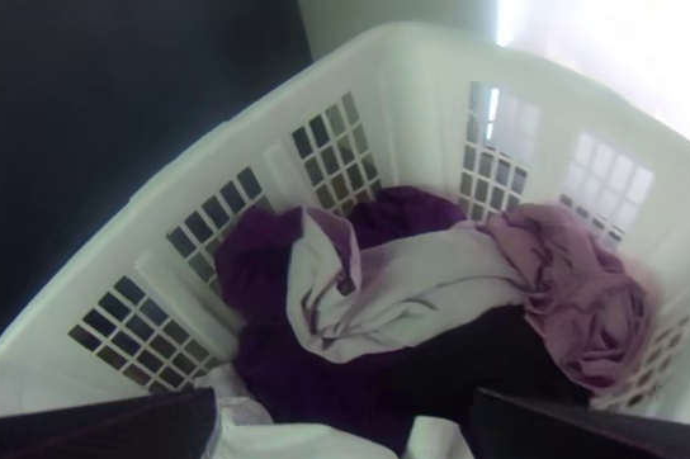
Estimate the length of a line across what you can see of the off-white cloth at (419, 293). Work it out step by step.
Actual span ≈ 20.5 cm
Edge pixels: (288, 282), (520, 303)
Span in the image = √((520 − 288)² + (303 − 282)²) = 233 px
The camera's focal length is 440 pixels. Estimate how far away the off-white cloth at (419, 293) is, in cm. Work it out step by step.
Depth = focal length × actual span ÷ span in the image = 440 × 20.5 ÷ 233 = 38.7 cm
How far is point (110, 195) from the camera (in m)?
0.862
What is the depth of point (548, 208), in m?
0.390
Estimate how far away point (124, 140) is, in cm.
81.2
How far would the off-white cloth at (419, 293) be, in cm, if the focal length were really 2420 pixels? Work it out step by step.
Depth = focal length × actual span ÷ span in the image = 2420 × 20.5 ÷ 233 = 212.9 cm
